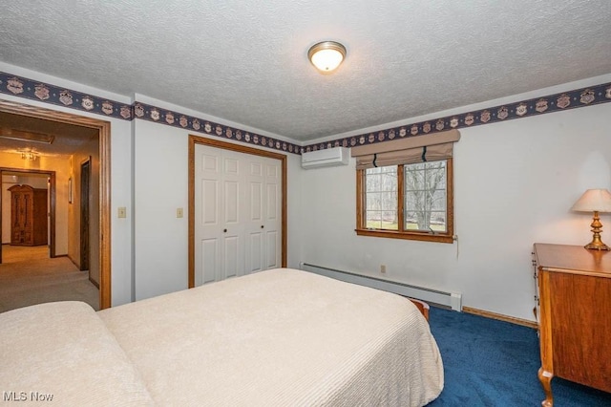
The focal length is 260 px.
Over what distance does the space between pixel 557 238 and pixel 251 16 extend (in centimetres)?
313

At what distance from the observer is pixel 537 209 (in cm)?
251

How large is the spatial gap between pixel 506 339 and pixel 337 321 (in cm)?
202

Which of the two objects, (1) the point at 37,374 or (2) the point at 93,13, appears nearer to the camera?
(1) the point at 37,374

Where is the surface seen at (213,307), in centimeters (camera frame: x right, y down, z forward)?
(-52, 59, 149)

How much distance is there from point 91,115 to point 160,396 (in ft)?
8.86

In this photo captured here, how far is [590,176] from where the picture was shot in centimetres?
229

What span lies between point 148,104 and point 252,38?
158cm

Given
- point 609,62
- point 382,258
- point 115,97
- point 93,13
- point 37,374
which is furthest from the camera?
point 382,258

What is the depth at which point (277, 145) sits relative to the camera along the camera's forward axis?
4.03 meters

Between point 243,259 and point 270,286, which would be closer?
point 270,286

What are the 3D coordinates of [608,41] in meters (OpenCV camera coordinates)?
(2.05, -1.09, 1.76)

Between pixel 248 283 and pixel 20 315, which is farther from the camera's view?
pixel 248 283

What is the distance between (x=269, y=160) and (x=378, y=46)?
8.09 ft

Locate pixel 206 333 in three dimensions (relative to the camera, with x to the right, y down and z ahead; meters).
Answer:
(-0.44, 0.58, 1.17)

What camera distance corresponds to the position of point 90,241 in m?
4.11

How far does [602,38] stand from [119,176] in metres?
3.98

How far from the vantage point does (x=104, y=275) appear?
2.49 meters

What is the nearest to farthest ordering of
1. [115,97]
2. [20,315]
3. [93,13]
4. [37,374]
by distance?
[37,374]
[20,315]
[93,13]
[115,97]

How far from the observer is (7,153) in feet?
16.9

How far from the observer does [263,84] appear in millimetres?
2354

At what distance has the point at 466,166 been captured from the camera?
290cm

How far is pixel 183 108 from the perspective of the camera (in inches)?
115
